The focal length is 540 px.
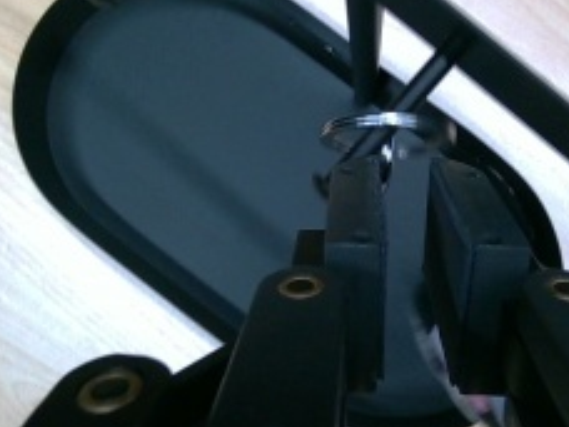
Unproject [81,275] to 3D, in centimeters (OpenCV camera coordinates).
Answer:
(-10.6, 3.3, 30.8)

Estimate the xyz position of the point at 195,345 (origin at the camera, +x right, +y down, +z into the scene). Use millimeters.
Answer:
(-45, 69, 298)

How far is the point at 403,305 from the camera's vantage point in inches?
11.18

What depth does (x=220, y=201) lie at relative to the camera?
0.299m

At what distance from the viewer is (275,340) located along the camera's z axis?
0.065 metres

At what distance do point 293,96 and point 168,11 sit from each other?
0.084m

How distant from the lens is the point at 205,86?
302mm

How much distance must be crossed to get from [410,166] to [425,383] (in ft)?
0.377

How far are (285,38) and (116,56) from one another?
94 millimetres

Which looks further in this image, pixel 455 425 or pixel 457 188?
pixel 455 425

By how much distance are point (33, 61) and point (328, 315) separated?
0.291 metres

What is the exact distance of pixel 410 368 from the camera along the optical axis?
0.283 metres

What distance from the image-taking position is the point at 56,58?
311 millimetres

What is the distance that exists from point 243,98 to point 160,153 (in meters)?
0.053

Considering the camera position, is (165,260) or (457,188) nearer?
(457,188)

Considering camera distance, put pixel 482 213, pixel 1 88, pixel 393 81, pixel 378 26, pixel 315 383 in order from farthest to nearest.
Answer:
pixel 1 88 → pixel 393 81 → pixel 378 26 → pixel 482 213 → pixel 315 383

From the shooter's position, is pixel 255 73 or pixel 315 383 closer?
pixel 315 383

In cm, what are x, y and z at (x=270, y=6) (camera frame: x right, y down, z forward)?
(-0.7, -11.4, 29.7)

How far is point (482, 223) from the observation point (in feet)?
0.261

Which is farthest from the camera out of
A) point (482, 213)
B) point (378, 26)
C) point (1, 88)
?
point (1, 88)

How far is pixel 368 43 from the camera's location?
19.6cm

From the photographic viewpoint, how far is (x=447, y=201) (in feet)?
0.292

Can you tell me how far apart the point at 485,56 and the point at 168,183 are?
225 mm
